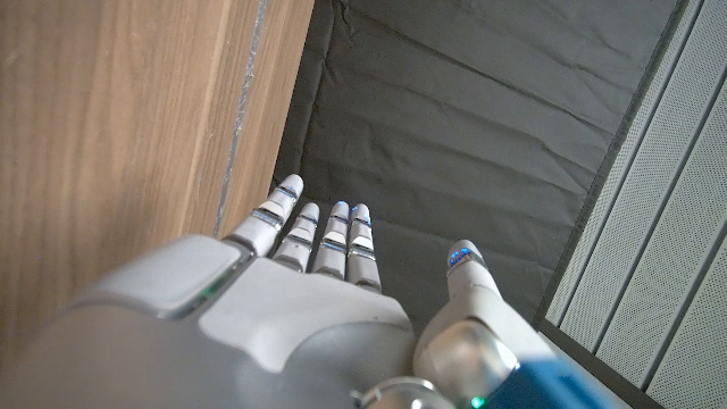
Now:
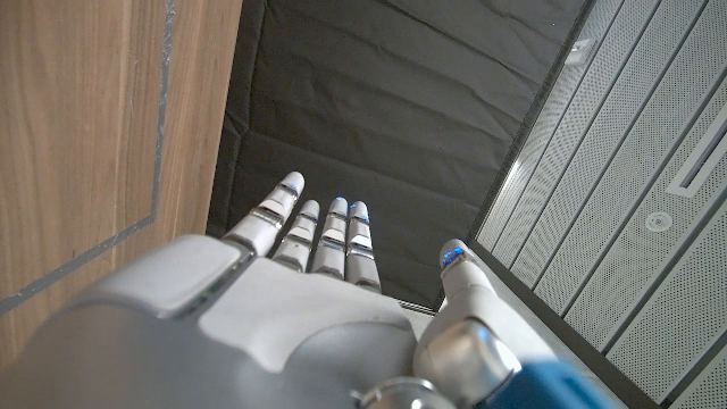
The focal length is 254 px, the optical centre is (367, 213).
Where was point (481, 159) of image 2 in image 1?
[553, 216]
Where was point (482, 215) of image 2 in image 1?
[556, 278]
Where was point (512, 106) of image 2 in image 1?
[585, 157]
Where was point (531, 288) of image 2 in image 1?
[592, 352]
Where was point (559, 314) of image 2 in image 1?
[638, 385]
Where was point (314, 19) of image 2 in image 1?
[373, 78]
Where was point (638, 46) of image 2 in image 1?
[670, 90]
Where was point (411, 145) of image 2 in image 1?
[477, 204]
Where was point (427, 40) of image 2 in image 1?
[493, 94]
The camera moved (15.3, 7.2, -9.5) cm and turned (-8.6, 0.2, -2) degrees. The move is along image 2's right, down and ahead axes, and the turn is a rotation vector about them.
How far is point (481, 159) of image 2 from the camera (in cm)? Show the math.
Match in image 1: (553, 216)
Lens distortion: small
Without the rotation = (553, 216) rotated by (8.6, -0.2, 2) degrees = (553, 184)
Parallax in x = 553 - 481 = 72 px
Pixels from centre = 553 - 367 = 186 px
Depth = (focal length × move right - pixels from centre × move ahead) / parallax = (254 × 15.3 - 186 × (-9.5)) / 72 = (3886.2 - (-1767)) / 72 = 5653.2 / 72 = 78.5 cm
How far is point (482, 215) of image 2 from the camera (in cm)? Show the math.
Match in image 1: (556, 278)
Lens distortion: small
Without the rotation = (556, 278) rotated by (8.6, -0.2, 2) degrees = (548, 245)
Parallax in x = 548 - 482 = 66 px
Pixels from centre = 548 - 367 = 181 px
Depth = (focal length × move right - pixels from centre × move ahead) / parallax = (254 × 15.3 - 181 × (-9.5)) / 66 = (3886.2 - (-1719.5)) / 66 = 5605.7 / 66 = 84.9 cm
